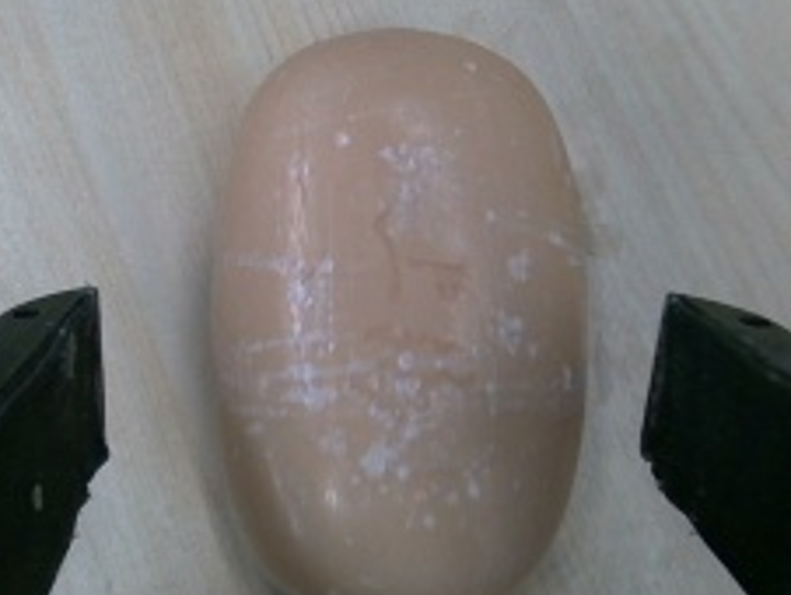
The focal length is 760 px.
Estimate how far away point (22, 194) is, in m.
0.136
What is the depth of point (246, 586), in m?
0.132
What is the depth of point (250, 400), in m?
0.111
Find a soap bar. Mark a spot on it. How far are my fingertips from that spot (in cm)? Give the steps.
Where the fingertips would meet: pixel (359, 334), depth: about 11.2 cm
Soap bar: pixel (397, 309), depth: about 10.9 cm
Ahead = object depth - fingertip depth = 10.9 - 11.2 = -0.3 cm
Right of the fingertips: about 0.5 cm
Down from the fingertips: about -0.4 cm
Distance = sqrt(ahead^2 + right^2 + down^2) = sqrt((-0.3)^2 + 0.5^2 + (-0.4)^2) = 0.7 cm
